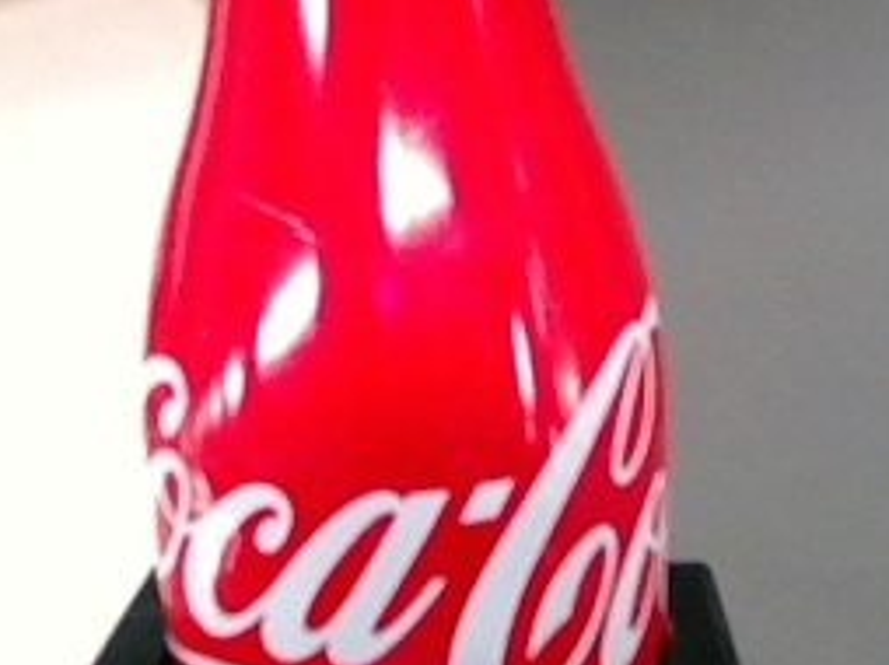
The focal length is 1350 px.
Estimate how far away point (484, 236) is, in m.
0.108
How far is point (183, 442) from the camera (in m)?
0.115
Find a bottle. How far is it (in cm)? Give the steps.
Position in the image: (400, 383)
Endpoints: (162, 246), (638, 246)
Size in pixels = 638 − 162 = 476 px
Real size ≈ 4.1 cm
Distance = focal length × real size / size in pixels = 1350 × 4.1 / 476 = 11.6 cm
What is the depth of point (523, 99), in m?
0.111
